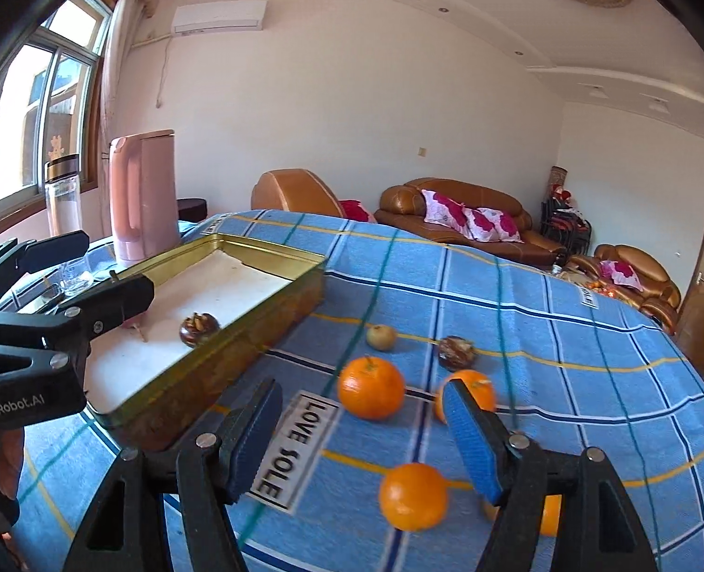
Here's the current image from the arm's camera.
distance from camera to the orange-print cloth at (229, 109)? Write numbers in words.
no orange-print cloth visible

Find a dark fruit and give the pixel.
(458, 352)

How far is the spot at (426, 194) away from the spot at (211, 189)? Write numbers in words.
one hundred ninety centimetres

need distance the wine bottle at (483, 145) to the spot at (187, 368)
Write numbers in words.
no wine bottle visible

